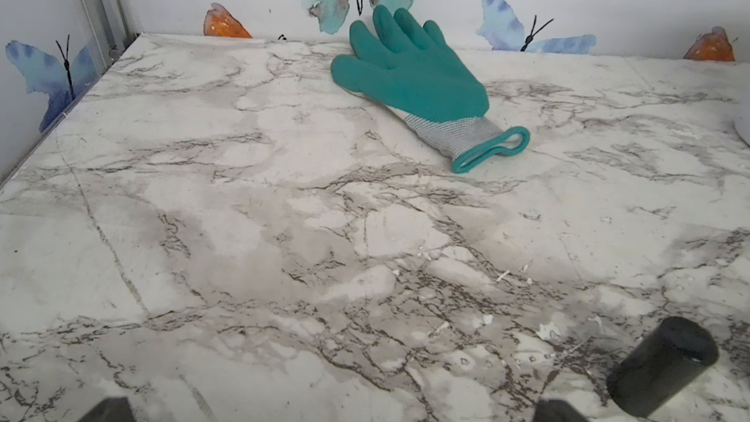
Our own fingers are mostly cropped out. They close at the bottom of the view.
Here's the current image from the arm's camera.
The gripper's remaining advance to be level with the black cap at (675, 354) is 4.9 cm.
The left/right gap between the gripper fingers and the black cap at (675, 354) measures 13.0 cm to the right.
